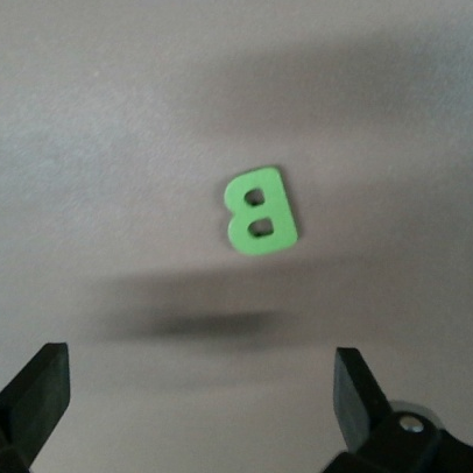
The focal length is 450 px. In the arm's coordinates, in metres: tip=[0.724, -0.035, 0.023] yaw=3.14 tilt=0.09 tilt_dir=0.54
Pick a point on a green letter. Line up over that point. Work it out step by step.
Green letter: pixel (262, 227)
Spot straight below the gripper: (209, 342)
Gap right in the picture ≈ 0.022 m
Gap up in the picture ≈ 0.049 m
Picture right, in the arm's axes = (cos(yaw), sin(yaw)) = (cos(3.14), sin(3.14)) = (-1.000, 0.002)
Picture up, in the arm's axes = (-sin(yaw), cos(yaw)) = (-0.002, -1.000)
Move = gap right × picture right + gap up × picture up = 0.022 × (-1.000, 0.002) + 0.049 × (-0.002, -1.000) = (-0.022, -0.049) m
Goal = tip + move = (0.724, -0.035) + (-0.022, -0.049) = (0.702, -0.084) m
Distance to move = √((-0.022)² + (-0.049)²) = 0.054 m
Lined up to begin with (within 0.02 m)? 0.054 ≥ 0.02, so no
